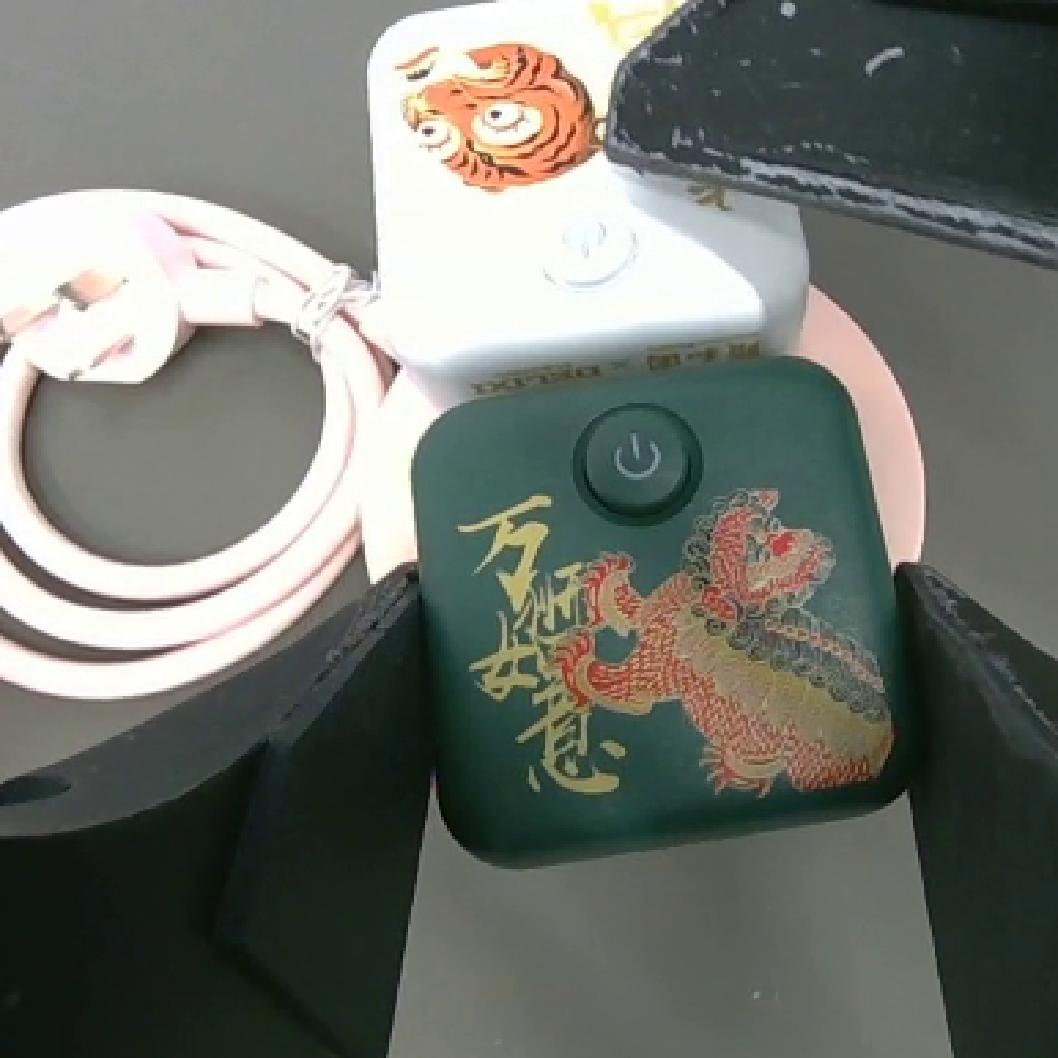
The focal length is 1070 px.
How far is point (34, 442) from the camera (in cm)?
22.6
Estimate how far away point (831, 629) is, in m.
0.123
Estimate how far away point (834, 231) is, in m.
0.236
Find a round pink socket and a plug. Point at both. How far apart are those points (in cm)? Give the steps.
Round pink socket: pixel (834, 343), depth ≈ 19.8 cm
Plug: pixel (97, 300), depth ≈ 21.3 cm
Offset across the image ≈ 14.5 cm
Depth offset = 21.3 − 19.8 = 1.5 cm
Straight-line distance = √(offset across the image² + depth offset²) = √(14.5² + 1.5²) = 14.6 cm
